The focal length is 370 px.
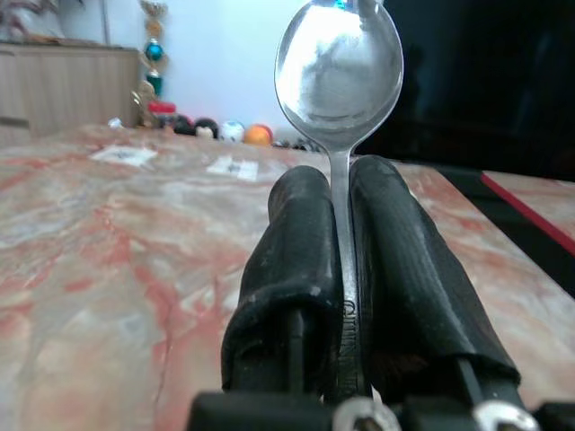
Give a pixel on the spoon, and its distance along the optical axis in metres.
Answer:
[340,62], 0.113 metres

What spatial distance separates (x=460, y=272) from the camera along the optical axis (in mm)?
72

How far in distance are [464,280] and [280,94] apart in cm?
7.9

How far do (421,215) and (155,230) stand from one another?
0.405 meters

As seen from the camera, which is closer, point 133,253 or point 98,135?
point 133,253

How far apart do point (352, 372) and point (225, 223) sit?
412mm

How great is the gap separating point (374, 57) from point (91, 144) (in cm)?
79.7

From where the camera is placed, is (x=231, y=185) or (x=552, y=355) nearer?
(x=552, y=355)

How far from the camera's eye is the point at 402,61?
0.375 feet

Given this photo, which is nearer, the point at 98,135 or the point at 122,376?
the point at 122,376

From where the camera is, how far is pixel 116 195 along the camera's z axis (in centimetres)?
52.3

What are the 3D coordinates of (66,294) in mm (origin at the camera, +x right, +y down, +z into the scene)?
(-193, 71, 313)

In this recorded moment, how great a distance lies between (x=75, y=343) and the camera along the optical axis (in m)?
0.263

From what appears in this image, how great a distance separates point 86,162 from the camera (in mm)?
649

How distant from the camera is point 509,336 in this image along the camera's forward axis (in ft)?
1.068

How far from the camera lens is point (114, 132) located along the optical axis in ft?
2.843

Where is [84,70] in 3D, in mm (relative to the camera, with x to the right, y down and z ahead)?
(-545, -383, 958)

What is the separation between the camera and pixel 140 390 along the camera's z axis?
23.4 centimetres
